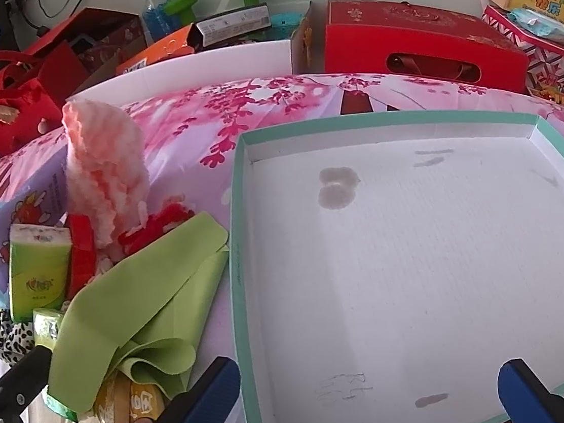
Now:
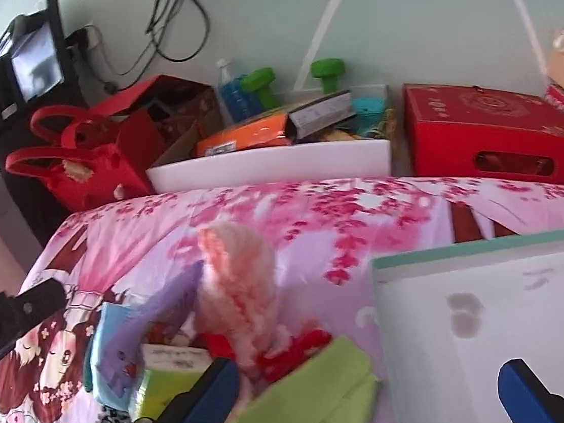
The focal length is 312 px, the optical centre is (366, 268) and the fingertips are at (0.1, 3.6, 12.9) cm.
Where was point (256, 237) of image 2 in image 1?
[120, 116]
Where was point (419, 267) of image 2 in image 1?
[292, 141]
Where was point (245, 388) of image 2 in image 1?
[102, 267]
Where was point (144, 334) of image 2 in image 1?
[14, 214]
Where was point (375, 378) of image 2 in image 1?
[226, 249]
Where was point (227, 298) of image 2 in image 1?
[84, 172]
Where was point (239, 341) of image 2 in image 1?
[102, 222]
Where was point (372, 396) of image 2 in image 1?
[218, 267]
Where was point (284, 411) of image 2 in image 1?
[131, 284]
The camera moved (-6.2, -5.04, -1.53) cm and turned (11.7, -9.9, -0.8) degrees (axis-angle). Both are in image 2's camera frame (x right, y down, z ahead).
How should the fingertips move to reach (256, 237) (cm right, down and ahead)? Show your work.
Same point in image 1: (120, 116)
Lens distortion: too large to triangulate
Depth ~ 19.7 cm
Right of the camera ~ -7.3 cm
Down from the camera ~ -2.1 cm
Offset = (right, down, depth) - fingertips = (-7.3, -2.1, 19.7) - (0.1, 3.6, 12.9) = (-7.4, -5.7, 6.8) cm
Would the fingertips close on that exact spot? no
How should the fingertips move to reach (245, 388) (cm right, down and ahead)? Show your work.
Same point in image 1: (102, 267)
Lens distortion: too large to triangulate
Depth ~ 18.4 cm
Right of the camera ~ -8.0 cm
Down from the camera ~ 7.9 cm
Offset = (right, down, depth) - fingertips = (-8.0, 7.9, 18.4) - (0.1, 3.6, 12.9) = (-8.1, 4.3, 5.5) cm
Would the fingertips close on that exact spot? no
